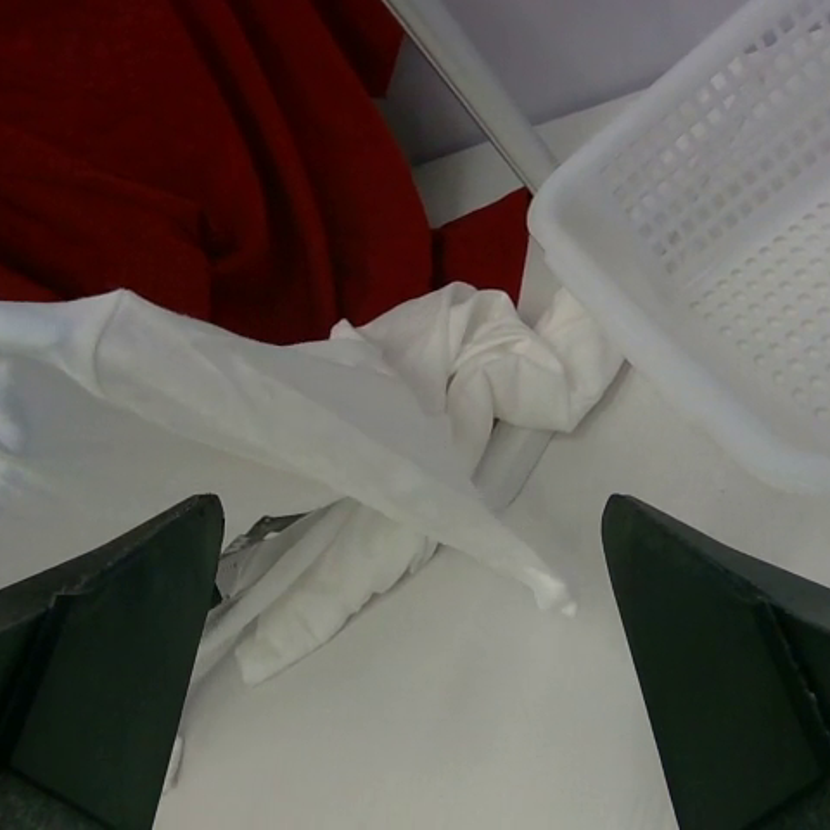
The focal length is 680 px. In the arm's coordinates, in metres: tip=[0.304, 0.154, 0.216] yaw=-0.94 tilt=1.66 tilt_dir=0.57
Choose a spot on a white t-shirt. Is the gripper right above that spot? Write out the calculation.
White t-shirt: at (172, 398)
Where the gripper would land: (732, 768)
Error right in the picture ≈ -0.072 m
Error up in the picture ≈ 0.062 m
Picture right, in the arm's axes = (cos(yaw), sin(yaw)) = (cos(-0.94), sin(-0.94)) = (0.590, -0.808)
Picture up, in the arm's axes = (-sin(yaw), cos(yaw)) = (0.808, 0.590)
Move = error right * picture right + error up * picture up = -0.072 * (0.590, -0.808) + 0.062 * (0.808, 0.590) = (0.008, 0.095) m
Goal = tip + move = (0.304, 0.154) + (0.008, 0.095) = (0.312, 0.249) m
Distance to move = sqrt(0.008^2 + 0.095^2) = 0.095 m
Lined up (within 0.02 m)? 0.095 >= 0.02, so no
